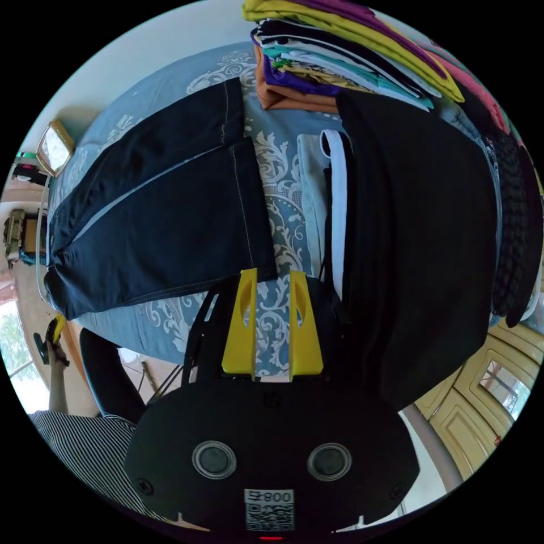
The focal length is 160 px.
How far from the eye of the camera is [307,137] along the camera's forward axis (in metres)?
0.18

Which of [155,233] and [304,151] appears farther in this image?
[155,233]

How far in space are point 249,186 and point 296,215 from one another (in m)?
0.10

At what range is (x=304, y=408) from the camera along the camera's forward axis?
0.138 ft

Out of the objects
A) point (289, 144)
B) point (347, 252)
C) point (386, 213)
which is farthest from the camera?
point (289, 144)

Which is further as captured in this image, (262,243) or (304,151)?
(262,243)

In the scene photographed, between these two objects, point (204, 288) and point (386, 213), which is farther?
point (204, 288)

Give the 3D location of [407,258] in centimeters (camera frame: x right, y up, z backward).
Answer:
(9.7, 1.4, -9.3)

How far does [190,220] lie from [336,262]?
0.26m

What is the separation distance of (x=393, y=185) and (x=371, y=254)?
0.194 ft

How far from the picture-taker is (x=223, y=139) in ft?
0.75

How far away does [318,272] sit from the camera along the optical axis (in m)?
0.23

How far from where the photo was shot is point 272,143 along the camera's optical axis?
0.23 m

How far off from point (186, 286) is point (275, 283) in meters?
0.17

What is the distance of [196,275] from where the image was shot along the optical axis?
265mm

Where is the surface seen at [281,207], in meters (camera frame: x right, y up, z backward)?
(0.011, 0.115, -0.251)

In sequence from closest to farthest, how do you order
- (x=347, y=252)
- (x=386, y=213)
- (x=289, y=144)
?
(x=386, y=213), (x=347, y=252), (x=289, y=144)

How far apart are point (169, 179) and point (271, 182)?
0.701 feet

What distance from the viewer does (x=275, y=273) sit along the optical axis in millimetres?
263

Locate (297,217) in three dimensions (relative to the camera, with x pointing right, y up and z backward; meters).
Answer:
(0.036, 0.098, -0.252)

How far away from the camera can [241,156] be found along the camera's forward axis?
0.769 feet

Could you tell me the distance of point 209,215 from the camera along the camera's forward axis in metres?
0.25

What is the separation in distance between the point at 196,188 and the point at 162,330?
12.15 inches
